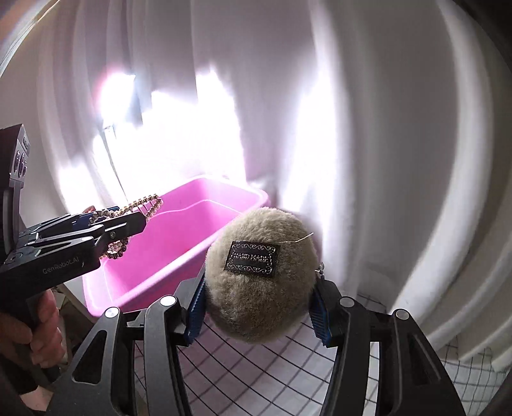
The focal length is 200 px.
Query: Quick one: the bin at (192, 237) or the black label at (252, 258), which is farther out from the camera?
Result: bin
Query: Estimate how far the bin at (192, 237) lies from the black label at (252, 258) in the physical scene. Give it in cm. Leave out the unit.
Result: 45.6
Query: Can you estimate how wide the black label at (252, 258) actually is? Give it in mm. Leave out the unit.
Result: 15
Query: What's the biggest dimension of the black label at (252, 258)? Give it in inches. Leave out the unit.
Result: 0.9
